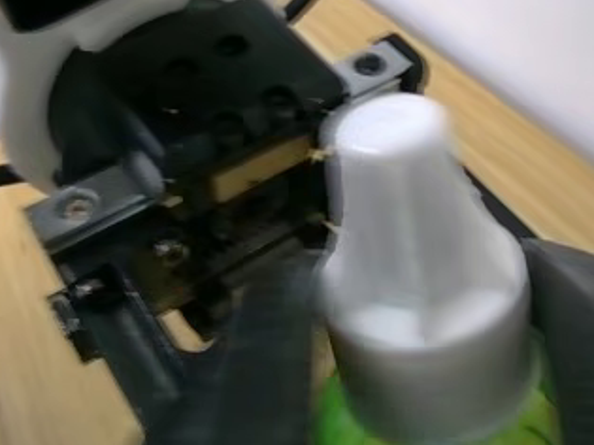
Query: Say the depth of pixel (82, 40). [centimeters]
Result: around 13.4 centimeters
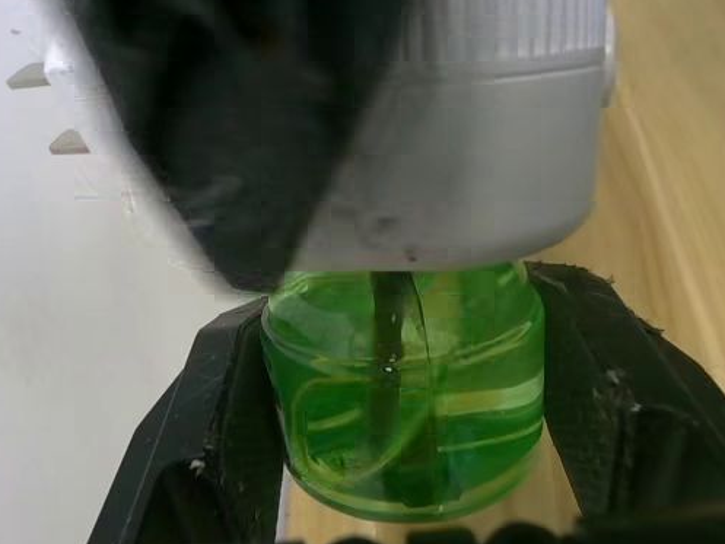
Query: Say the depth of pixel (419, 378). [centimeters]
Result: around 7.8 centimeters
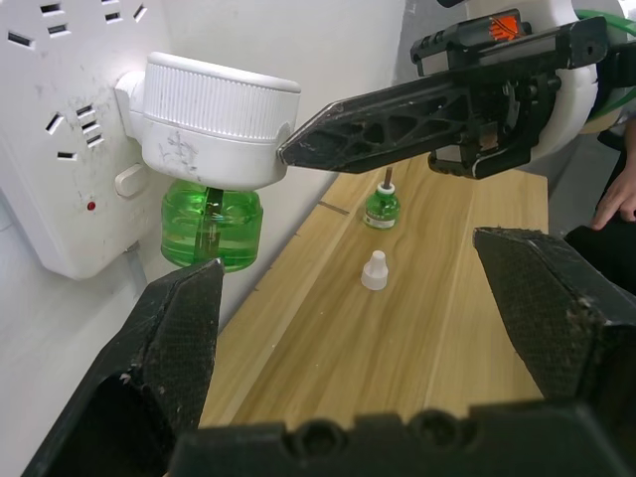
Query: Say the depth of pixel (366, 233). [centimeters]
Result: around 50.1 centimeters
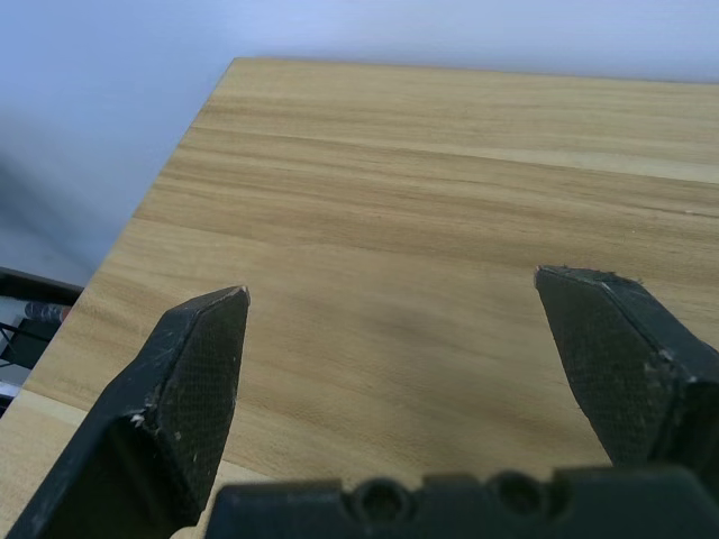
Query: Say the depth of pixel (566, 192). [centimeters]
Result: around 19.0 centimeters
